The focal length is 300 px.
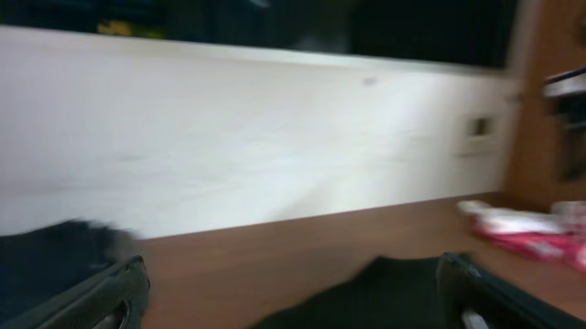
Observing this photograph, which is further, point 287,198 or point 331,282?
point 287,198

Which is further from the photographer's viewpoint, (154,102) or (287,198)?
(287,198)

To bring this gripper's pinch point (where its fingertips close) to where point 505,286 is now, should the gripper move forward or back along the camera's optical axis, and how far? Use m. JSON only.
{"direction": "back", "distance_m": 0.026}

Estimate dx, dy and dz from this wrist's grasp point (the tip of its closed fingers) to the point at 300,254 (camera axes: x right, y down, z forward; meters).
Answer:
(0.014, 0.135, 0.466)

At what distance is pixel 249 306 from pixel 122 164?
1.139 feet

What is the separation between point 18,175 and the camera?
48.9cm

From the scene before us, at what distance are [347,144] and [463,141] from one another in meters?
0.409

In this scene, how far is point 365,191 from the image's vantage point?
78.2 cm

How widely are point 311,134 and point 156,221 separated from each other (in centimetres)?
37.6

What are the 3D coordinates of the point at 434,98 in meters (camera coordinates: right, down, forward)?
(0.378, -0.181, 0.796)

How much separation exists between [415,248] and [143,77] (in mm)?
613

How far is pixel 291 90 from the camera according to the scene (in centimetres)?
63.5

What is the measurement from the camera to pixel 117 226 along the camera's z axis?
567 millimetres

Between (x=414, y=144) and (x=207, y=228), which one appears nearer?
(x=207, y=228)

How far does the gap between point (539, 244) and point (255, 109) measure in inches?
25.12

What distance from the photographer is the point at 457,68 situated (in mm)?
801

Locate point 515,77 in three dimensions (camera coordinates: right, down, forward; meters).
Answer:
(0.676, -0.270, 0.898)

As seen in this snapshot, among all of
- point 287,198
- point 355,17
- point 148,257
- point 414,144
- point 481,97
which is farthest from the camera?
point 481,97

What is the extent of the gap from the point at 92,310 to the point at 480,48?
1.123 meters

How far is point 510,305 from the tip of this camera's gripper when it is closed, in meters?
0.057

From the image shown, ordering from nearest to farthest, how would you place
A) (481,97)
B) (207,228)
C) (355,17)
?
(207,228)
(355,17)
(481,97)

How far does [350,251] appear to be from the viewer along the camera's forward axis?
580 mm

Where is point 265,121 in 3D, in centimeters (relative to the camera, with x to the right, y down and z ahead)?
(-6.1, -9.4, 63.0)

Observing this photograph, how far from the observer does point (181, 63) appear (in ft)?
1.776

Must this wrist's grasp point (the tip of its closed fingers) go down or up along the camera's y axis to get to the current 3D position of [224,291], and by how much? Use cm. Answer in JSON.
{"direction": "down", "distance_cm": 15.8}

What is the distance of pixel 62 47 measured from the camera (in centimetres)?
47.0

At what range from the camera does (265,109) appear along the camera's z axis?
0.624m
